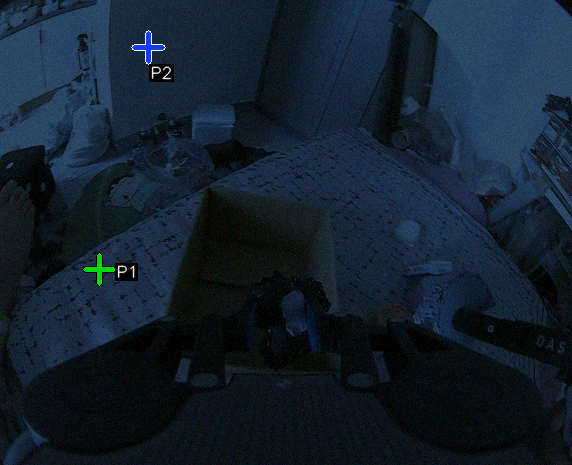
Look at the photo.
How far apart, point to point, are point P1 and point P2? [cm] about 105.3 cm
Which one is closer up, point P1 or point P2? point P1
